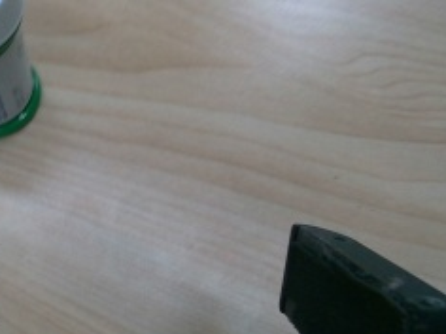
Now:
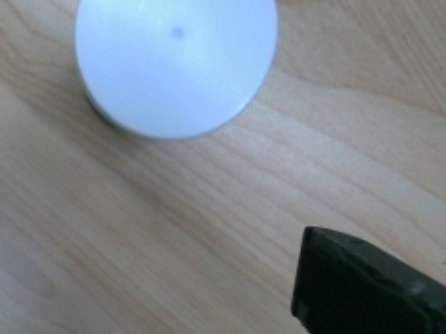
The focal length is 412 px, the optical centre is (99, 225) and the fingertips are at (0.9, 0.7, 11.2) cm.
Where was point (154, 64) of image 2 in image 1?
out of view
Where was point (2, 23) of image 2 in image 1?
out of view
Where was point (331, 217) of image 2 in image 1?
[203, 165]
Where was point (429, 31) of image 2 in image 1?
[204, 22]
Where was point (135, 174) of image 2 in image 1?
[3, 173]
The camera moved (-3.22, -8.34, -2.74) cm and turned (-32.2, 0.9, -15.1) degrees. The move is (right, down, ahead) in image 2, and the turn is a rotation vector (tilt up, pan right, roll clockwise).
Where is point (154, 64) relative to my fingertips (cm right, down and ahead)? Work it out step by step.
In image 1: out of view, so can't triangulate
Estimated depth ≈ 8.0 cm
Right of the camera = (x − centre x) × depth ÷ focal length = (154 − 99) × 8.0 ÷ 412 = 1.1 cm
Down from the camera = (y − centre y) × depth ÷ focal length = (64 − 225) × 8.0 ÷ 412 = -3.1 cm
Offset = (right, down, depth) − fingertips = (1.1, -3.1, 8.0) − (0.9, 0.7, 11.2) = (0.2, -3.8, -3.2) cm
Between the fingers? no
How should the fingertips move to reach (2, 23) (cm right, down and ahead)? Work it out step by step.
In image 1: out of view, so can't triangulate
Estimated depth ≈ 12.6 cm
Right of the camera = (x − centre x) × depth ÷ focal length = (2 − 99) × 12.6 ÷ 412 = -3.0 cm
Down from the camera = (y − centre y) × depth ÷ focal length = (23 − 225) × 12.6 ÷ 412 = -6.2 cm
Offset = (right, down, depth) − fingertips = (-3.0, -6.2, 12.6) − (0.9, 0.7, 11.2) = (-3.9, -6.9, 1.4) cm
Between the fingers? no
